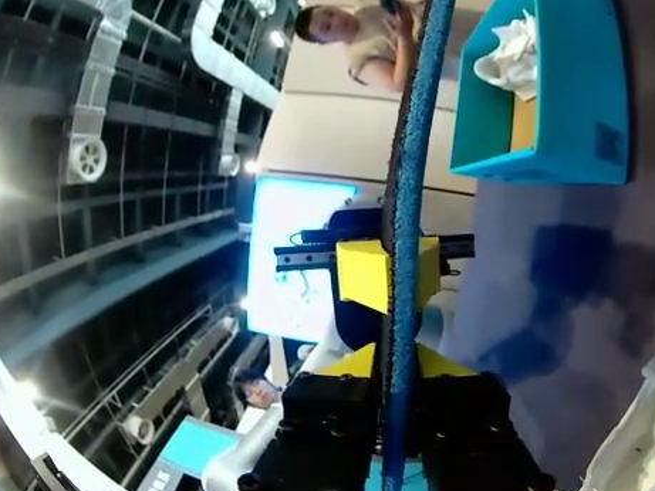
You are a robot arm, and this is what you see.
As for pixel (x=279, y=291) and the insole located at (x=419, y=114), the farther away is pixel (x=279, y=291).
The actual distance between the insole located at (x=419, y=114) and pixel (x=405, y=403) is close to 0.079 metres.
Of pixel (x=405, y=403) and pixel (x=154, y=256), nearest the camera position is pixel (x=405, y=403).
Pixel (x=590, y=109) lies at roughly 0.197 metres from the camera.
